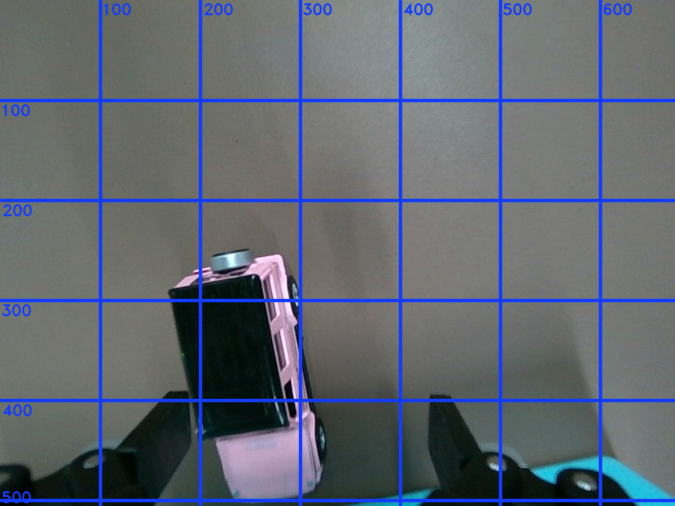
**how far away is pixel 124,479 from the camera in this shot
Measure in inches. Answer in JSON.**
{"estimate_in": 4.0}

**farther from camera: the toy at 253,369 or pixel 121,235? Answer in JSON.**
{"estimate": "pixel 121,235"}

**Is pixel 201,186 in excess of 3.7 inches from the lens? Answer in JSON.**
{"estimate": true}

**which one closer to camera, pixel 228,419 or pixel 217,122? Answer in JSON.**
{"estimate": "pixel 228,419"}

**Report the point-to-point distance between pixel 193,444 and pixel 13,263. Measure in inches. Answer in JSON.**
{"estimate_in": 5.2}

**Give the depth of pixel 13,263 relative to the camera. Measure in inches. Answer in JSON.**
{"estimate_in": 8.1}

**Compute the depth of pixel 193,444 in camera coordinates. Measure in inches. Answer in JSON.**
{"estimate_in": 8.2}

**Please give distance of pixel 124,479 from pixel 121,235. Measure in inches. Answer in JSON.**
{"estimate_in": 5.3}

